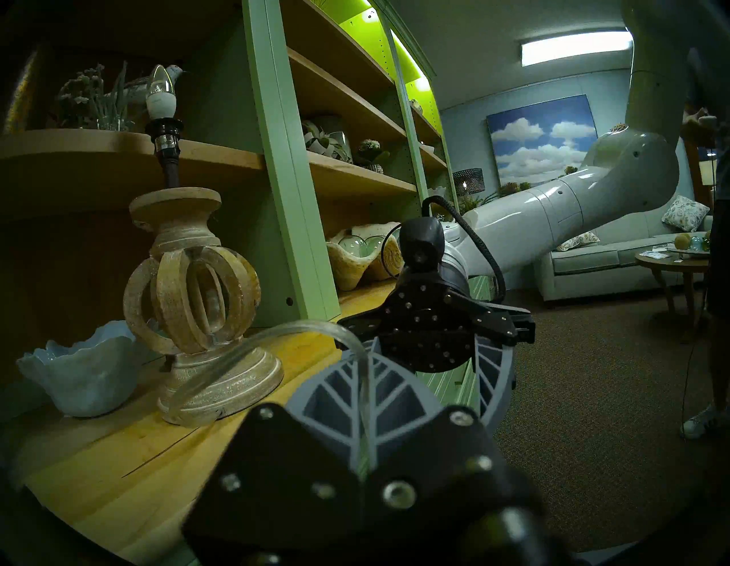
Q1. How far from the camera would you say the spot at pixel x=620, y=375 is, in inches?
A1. 47.7

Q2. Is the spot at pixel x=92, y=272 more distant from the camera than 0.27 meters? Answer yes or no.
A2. Yes.

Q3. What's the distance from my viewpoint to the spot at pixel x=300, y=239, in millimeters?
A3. 499

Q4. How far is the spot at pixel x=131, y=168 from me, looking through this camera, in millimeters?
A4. 309

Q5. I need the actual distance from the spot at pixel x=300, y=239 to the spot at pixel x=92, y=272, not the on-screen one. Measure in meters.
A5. 0.388

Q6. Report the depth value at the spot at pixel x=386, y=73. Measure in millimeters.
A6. 1110

